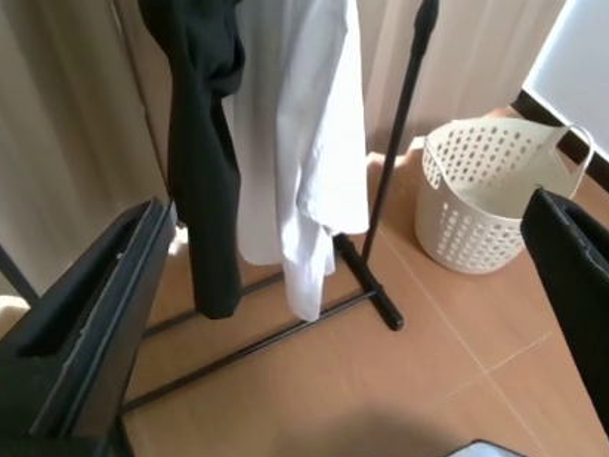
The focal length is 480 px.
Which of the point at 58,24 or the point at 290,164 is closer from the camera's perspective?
the point at 290,164

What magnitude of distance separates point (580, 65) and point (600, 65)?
7.2 centimetres

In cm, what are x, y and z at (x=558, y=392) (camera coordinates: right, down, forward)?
(64.2, 41.7, 120.1)

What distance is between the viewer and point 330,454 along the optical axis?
1.098 metres

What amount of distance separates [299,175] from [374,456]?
80.4 cm

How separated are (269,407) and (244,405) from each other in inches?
2.39

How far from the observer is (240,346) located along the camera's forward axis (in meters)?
1.245

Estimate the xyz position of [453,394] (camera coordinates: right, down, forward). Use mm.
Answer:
(371, 415, 1193)

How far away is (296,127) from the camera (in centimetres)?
53.9

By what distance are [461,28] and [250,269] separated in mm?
906

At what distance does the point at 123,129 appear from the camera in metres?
1.102

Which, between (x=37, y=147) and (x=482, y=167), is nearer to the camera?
(x=37, y=147)

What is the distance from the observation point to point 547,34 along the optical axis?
1591mm

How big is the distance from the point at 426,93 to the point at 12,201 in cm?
118.2

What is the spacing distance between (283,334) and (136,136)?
0.608 meters

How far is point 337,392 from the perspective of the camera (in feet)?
3.891

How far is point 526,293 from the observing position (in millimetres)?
1369

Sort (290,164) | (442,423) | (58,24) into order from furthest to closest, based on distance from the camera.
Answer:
(442,423), (58,24), (290,164)

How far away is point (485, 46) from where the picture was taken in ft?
4.849

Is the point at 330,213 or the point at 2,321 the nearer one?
the point at 330,213

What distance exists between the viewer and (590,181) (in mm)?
1607

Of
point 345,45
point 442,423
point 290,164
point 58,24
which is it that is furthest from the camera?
point 442,423

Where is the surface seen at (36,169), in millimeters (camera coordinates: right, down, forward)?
(-597, -132, 1076)
